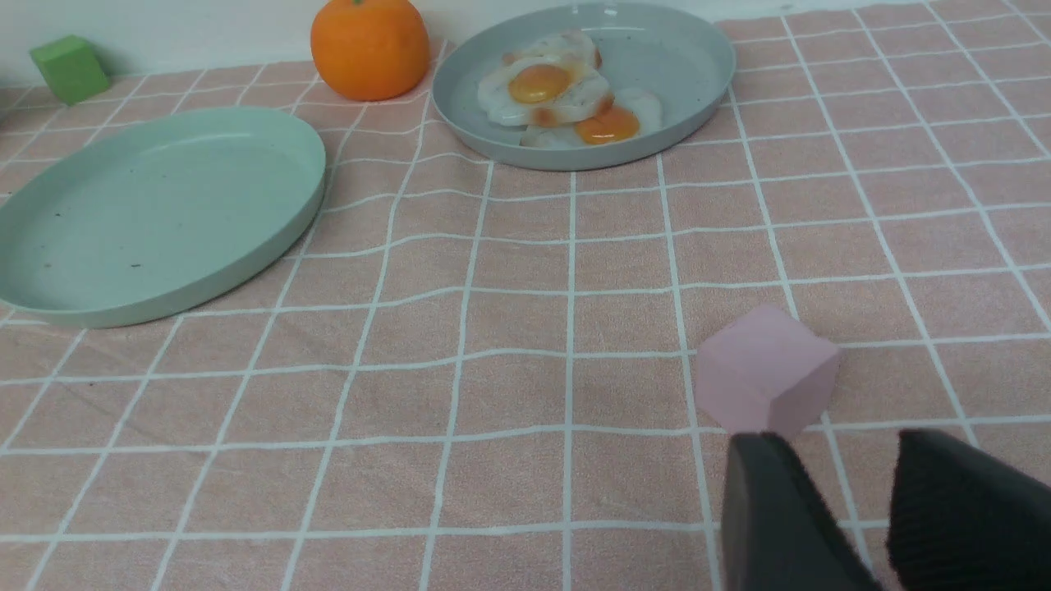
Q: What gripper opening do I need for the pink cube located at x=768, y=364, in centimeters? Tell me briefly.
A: Edge to edge, the pink cube located at x=768, y=364 spans 5.0 cm.
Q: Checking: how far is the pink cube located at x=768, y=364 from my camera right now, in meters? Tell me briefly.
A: The distance from the camera to the pink cube located at x=768, y=364 is 0.255 m.
